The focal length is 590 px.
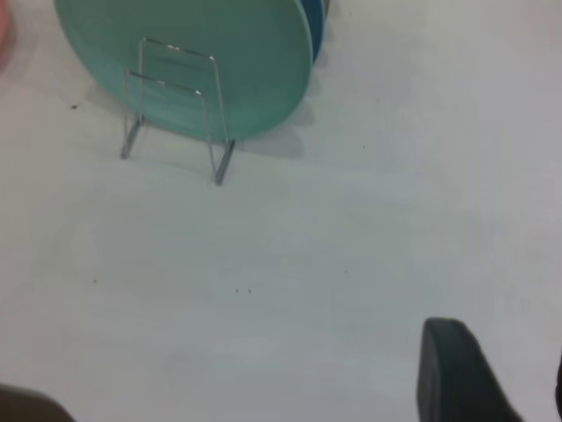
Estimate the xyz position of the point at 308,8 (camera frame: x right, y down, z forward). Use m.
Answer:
(0.020, -0.146, 0.431)

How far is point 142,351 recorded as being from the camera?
419 mm

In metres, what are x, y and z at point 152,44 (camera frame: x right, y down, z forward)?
(-0.097, -0.126, 0.451)

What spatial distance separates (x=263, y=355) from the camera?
1.396 feet

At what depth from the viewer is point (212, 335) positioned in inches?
16.93

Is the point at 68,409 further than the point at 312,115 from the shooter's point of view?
No

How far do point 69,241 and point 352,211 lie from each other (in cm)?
22.8

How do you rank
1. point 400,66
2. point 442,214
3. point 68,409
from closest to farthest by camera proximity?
1. point 68,409
2. point 442,214
3. point 400,66

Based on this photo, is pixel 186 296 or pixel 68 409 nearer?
pixel 68 409

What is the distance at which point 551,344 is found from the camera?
45.3 centimetres

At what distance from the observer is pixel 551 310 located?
1.537 ft

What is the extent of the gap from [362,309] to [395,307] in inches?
1.00

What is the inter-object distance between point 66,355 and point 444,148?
1.184ft

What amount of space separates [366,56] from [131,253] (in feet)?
1.015

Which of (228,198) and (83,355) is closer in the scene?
(83,355)

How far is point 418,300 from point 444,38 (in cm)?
30.3

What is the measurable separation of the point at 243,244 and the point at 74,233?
13.1 centimetres

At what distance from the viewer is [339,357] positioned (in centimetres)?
43.0

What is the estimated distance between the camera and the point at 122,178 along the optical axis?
1.623 ft

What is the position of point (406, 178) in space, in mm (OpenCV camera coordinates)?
(110, -28, 524)

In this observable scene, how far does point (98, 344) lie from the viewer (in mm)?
419

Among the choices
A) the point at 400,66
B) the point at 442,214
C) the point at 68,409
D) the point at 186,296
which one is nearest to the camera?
the point at 68,409

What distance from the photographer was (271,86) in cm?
45.1
